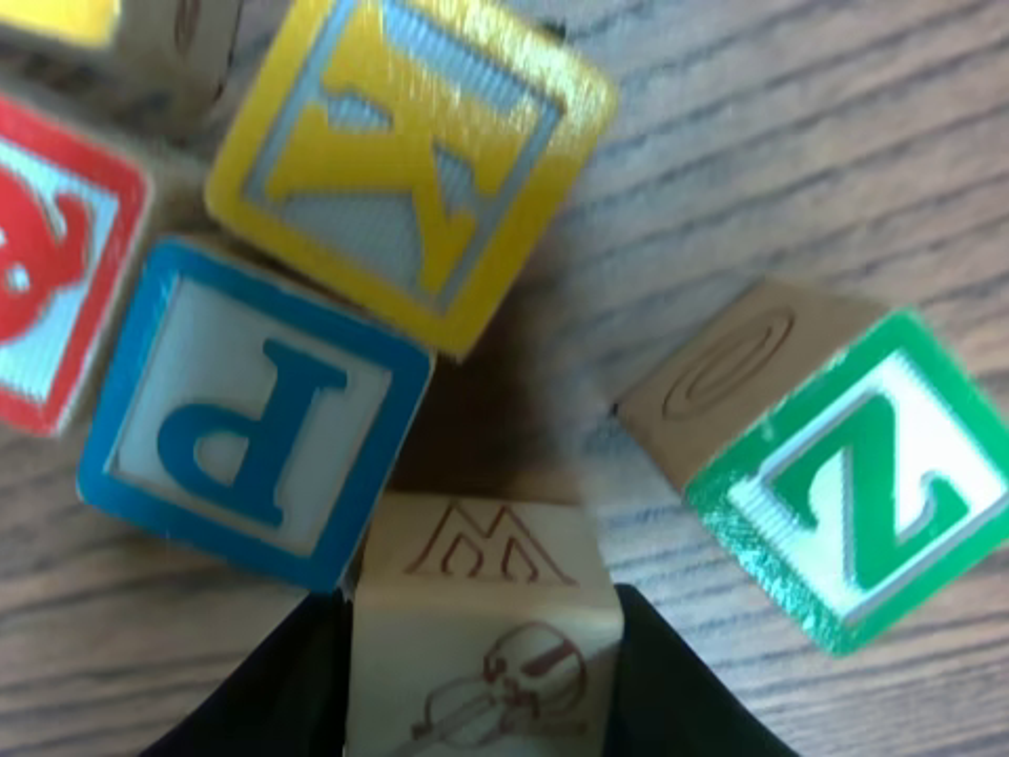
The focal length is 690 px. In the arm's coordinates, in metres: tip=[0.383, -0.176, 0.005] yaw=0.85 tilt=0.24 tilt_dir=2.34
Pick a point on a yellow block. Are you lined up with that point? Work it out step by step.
Yellow block: pixel (423, 118)
Where the gripper would land: (458, 622)
Error right in the image ≈ -0.004 m
Error up in the image ≈ 0.063 m
Image right, in the arm's axes = (cos(yaw), sin(yaw)) = (cos(0.85), sin(0.85)) = (0.660, 0.751)
Image up, in the arm's axes = (-sin(yaw), cos(yaw)) = (-0.751, 0.660)
Move = error right * image right + error up * image up = -0.004 * (0.660, 0.751) + 0.063 * (-0.751, 0.660) = (-0.050, 0.039) m
Goal = tip + move = (0.383, -0.176) + (-0.050, 0.039) = (0.333, -0.137) m
Length of the move = sqrt((-0.050)^2 + 0.039^2) = 0.063 m
Lined up (within 0.02 m)? 0.063 >= 0.02, so no
